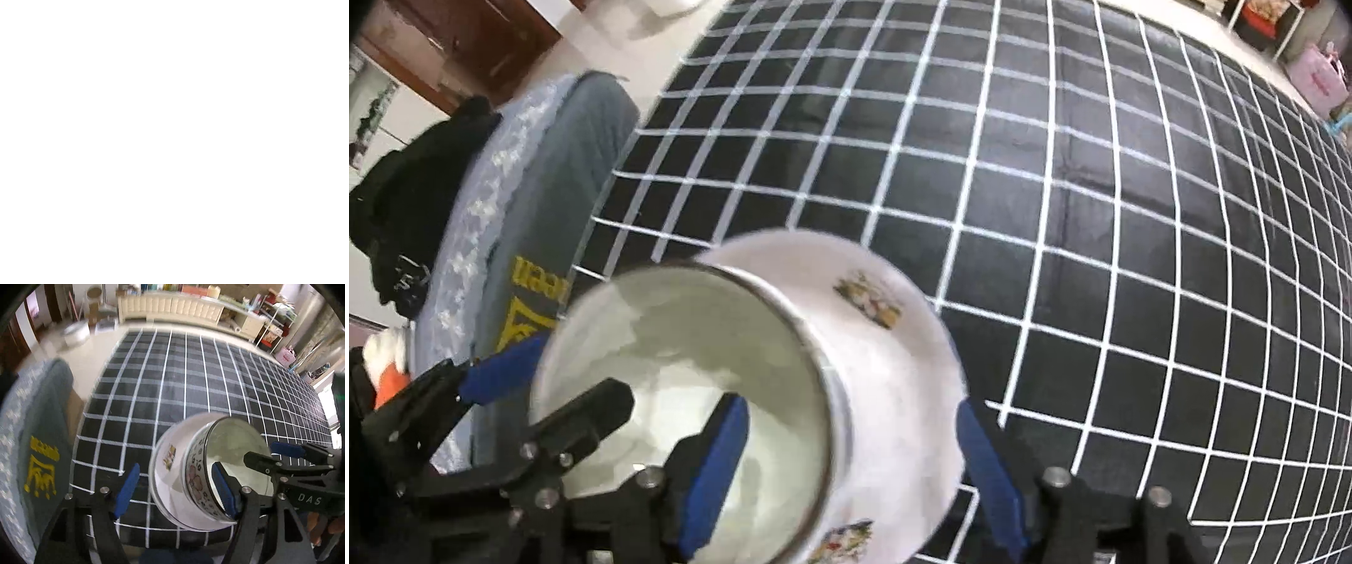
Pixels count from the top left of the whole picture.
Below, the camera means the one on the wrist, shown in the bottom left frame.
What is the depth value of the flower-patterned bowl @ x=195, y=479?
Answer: around 98 mm
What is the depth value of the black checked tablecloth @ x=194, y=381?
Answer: around 275 mm
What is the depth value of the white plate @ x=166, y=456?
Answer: around 165 mm
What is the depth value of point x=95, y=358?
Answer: around 814 mm
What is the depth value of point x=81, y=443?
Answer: around 191 mm
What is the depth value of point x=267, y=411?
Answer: around 279 mm
